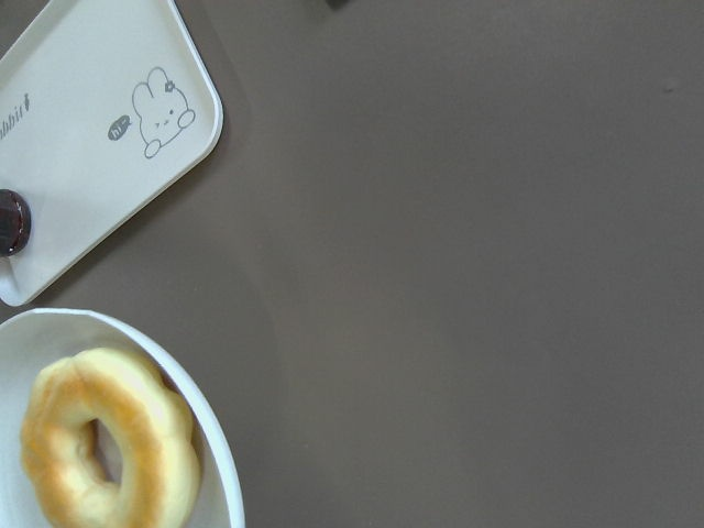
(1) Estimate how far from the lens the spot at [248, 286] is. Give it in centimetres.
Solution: About 37.9 cm.
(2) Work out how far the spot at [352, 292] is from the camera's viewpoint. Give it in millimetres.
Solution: The spot at [352, 292] sits about 342 mm away.
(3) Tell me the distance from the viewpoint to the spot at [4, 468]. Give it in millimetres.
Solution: That's 293 mm.
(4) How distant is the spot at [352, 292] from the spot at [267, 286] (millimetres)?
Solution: About 68 mm.
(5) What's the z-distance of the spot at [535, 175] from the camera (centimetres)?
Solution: About 29.3 cm.
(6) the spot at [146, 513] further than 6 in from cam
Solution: Yes
